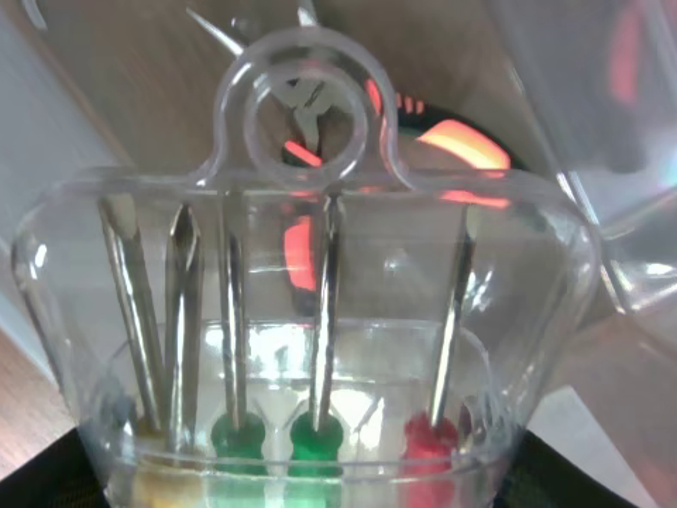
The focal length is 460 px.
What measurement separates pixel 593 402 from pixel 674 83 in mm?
157

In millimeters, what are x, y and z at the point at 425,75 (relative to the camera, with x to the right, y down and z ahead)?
(35, -74, 193)

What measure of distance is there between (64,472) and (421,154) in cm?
16.4

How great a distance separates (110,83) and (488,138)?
16.2 cm

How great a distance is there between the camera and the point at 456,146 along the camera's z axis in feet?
0.606

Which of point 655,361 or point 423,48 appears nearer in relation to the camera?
point 423,48

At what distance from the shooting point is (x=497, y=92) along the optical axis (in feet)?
0.641

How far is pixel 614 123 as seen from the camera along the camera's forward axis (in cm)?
20.1

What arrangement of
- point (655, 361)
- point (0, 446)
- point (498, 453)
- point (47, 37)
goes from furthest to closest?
point (0, 446), point (655, 361), point (47, 37), point (498, 453)

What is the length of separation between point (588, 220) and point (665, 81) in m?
0.061

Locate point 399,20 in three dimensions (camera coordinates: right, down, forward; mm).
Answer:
(24, -93, 185)

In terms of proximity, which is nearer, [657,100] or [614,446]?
[657,100]

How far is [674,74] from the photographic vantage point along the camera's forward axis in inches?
7.63

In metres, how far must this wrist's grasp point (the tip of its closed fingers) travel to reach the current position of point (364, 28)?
0.157

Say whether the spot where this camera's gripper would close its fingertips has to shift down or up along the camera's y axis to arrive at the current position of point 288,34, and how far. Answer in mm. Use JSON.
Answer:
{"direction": "up", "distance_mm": 124}

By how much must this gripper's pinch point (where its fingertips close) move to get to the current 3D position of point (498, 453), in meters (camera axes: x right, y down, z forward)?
(0.035, -0.003, -0.021)

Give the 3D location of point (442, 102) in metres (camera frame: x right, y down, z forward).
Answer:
(0.043, -0.064, 0.197)

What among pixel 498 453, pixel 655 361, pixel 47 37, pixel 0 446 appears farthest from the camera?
pixel 0 446

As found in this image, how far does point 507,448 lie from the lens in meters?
0.073

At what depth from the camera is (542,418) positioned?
257mm

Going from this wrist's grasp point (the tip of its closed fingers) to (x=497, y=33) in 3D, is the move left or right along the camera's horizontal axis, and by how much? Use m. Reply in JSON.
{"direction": "right", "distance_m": 0.072}

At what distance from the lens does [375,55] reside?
18.9 cm

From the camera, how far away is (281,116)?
18.9 centimetres

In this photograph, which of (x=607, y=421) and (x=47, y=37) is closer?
(x=47, y=37)

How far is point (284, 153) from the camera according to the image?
0.634 feet

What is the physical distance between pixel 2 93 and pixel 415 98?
0.186 m

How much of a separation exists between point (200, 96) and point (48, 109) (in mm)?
73
